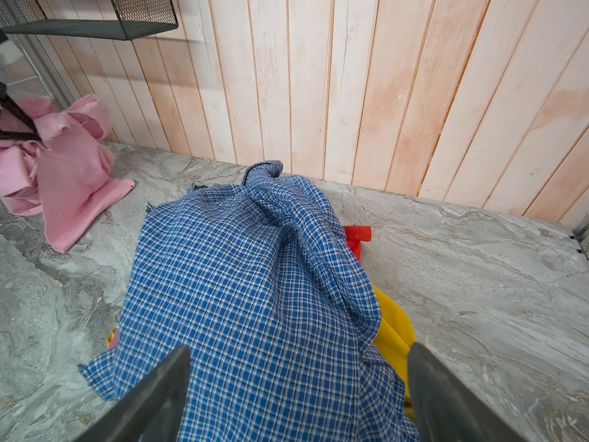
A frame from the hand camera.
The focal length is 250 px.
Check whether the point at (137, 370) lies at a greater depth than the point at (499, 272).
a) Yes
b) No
b)
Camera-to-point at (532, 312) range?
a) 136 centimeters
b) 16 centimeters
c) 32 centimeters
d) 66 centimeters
c)
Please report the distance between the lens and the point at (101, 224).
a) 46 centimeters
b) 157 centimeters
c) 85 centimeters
a)
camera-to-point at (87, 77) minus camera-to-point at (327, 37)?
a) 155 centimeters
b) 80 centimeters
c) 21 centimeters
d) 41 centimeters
c)
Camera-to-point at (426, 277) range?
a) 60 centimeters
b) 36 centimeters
b)
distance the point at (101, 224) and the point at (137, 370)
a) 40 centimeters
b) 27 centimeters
a)
